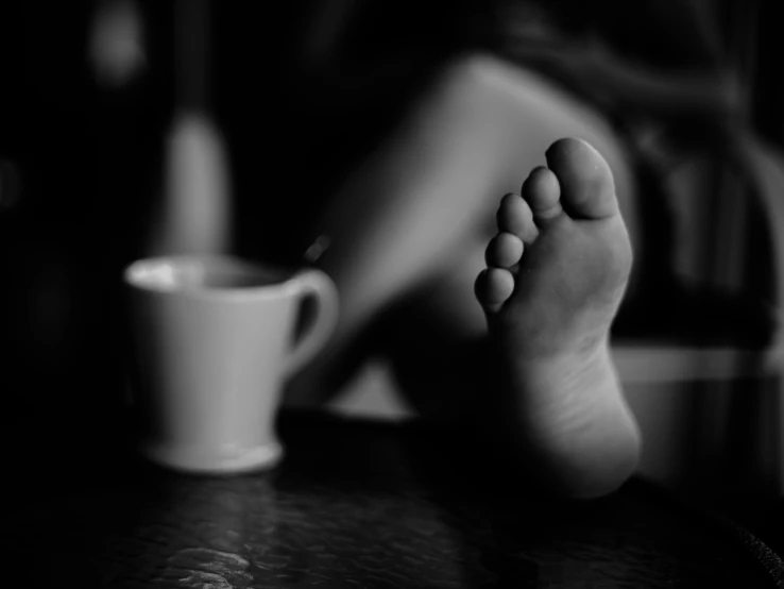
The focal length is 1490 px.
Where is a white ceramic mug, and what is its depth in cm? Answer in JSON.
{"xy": [220, 355], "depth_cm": 74.0}
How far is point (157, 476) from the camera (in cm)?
73.8
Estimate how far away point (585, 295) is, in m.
0.70
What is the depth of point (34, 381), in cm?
106.1
